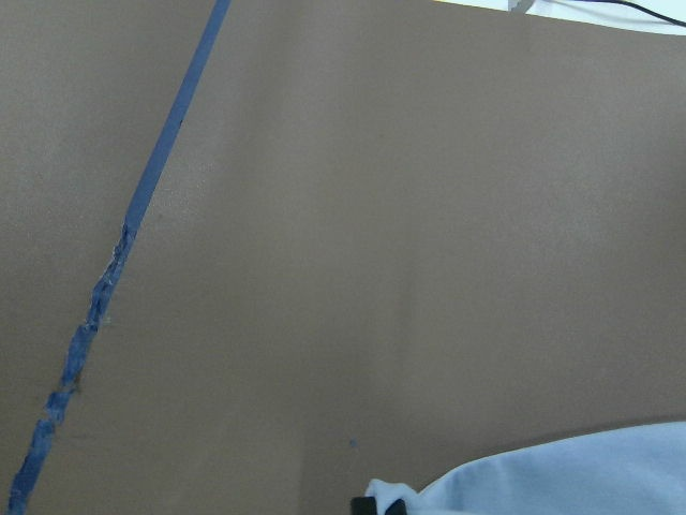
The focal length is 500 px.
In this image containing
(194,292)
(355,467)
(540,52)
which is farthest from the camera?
(540,52)

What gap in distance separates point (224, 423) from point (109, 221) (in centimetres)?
12.5

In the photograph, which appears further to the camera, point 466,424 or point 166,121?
point 166,121

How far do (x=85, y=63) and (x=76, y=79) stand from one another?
1.3 cm

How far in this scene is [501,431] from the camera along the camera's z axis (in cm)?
22.5

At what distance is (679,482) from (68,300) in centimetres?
29.6

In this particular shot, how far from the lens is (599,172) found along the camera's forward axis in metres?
0.28

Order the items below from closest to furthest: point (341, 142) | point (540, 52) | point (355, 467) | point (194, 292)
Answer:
point (355, 467), point (194, 292), point (341, 142), point (540, 52)

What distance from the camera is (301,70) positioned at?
0.31 metres

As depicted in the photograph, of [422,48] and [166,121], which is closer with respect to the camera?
[166,121]

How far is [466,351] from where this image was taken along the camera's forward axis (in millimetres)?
240

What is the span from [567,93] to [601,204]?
77 millimetres

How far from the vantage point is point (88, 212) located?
26.9 cm

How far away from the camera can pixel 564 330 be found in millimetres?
244

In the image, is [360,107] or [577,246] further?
[360,107]

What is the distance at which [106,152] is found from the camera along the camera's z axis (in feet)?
0.93

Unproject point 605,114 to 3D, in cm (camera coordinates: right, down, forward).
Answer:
(15.6, -8.7, 29.7)

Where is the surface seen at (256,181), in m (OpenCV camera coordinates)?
(-0.048, -0.044, 0.277)

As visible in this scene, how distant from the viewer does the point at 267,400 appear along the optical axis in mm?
230

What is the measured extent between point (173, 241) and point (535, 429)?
20.0 cm

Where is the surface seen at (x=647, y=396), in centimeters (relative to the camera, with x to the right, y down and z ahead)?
(14.2, 6.3, 23.2)

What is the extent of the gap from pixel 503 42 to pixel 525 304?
0.18 meters

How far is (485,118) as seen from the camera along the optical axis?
0.968ft
